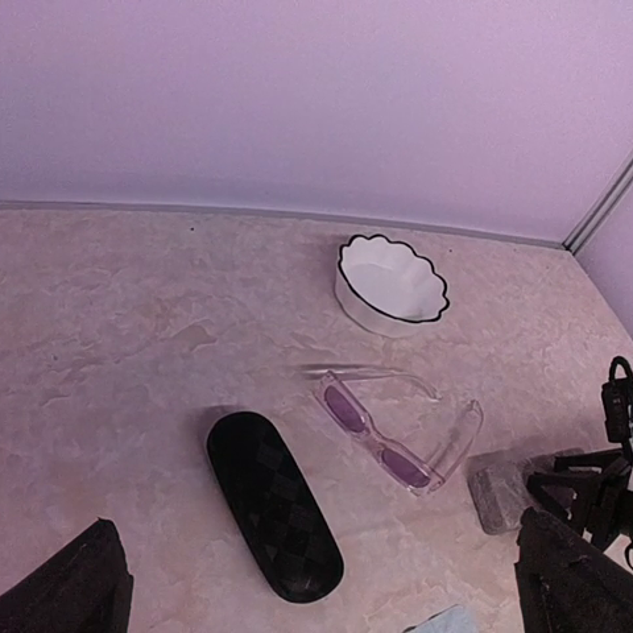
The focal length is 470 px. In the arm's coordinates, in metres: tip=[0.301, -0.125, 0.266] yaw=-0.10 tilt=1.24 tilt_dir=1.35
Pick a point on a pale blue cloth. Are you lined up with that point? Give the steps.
Pale blue cloth: pixel (456, 616)
Where the gripper would land if lowered vertically: (202, 630)
Gap right in the image ≈ 0.212 m
Gap up in the image ≈ 0.012 m
Image right, in the arm's axes = (cos(yaw), sin(yaw)) = (cos(-0.10), sin(-0.10)) = (0.995, -0.100)
Image up, in the arm's axes = (-sin(yaw), cos(yaw)) = (0.100, 0.995)
Move = gap right × image right + gap up × image up = 0.212 × (0.995, -0.100) + 0.012 × (0.100, 0.995) = (0.212, -0.009) m
Target = tip + move = (0.301, -0.125) + (0.212, -0.009) = (0.513, -0.134) m
Length of the move = √(0.212² + (-0.009)²) = 0.212 m
Lined up (within 0.02 m)? 0.212 ≥ 0.02, so no
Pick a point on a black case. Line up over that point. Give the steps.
Black case: pixel (272, 504)
Where the gripper would land if lowered vertically: (202, 630)
Gap right in the image ≈ 0.041 m
Gap up in the image ≈ 0.095 m
Image right, in the arm's axes = (cos(yaw), sin(yaw)) = (cos(-0.10), sin(-0.10)) = (0.995, -0.100)
Image up, in the arm's axes = (-sin(yaw), cos(yaw)) = (0.100, 0.995)
Move = gap right × image right + gap up × image up = 0.041 × (0.995, -0.100) + 0.095 × (0.100, 0.995) = (0.050, 0.090) m
Target = tip + move = (0.301, -0.125) + (0.050, 0.090) = (0.351, -0.035) m
Length of the move = √(0.050² + 0.090²) = 0.103 m
Lined up before moving (within 0.02 m)? 0.103 ≥ 0.02, so no
